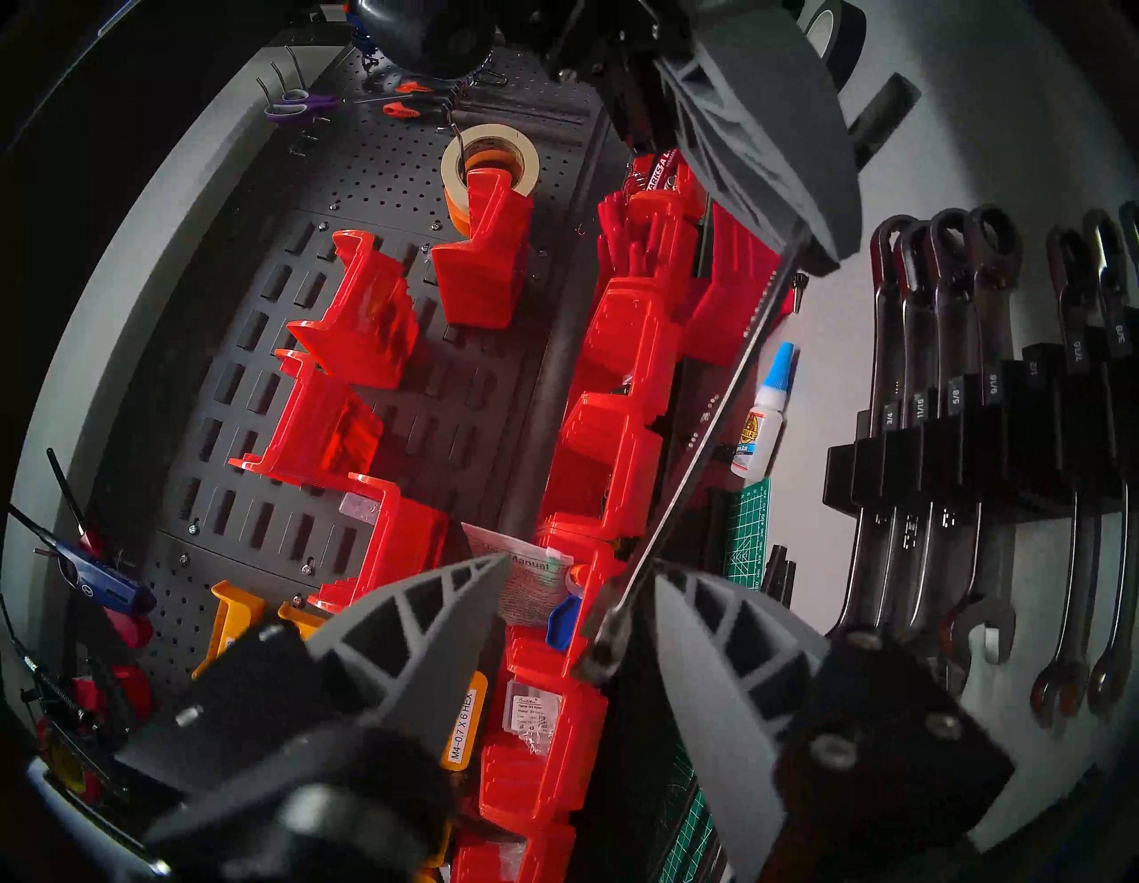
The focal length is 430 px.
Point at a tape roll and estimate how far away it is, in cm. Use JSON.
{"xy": [492, 145], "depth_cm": 49.0}
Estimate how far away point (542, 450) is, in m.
0.51
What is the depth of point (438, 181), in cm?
57.7
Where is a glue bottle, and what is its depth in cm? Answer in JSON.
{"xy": [765, 418], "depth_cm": 31.9}
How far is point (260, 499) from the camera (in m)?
0.45
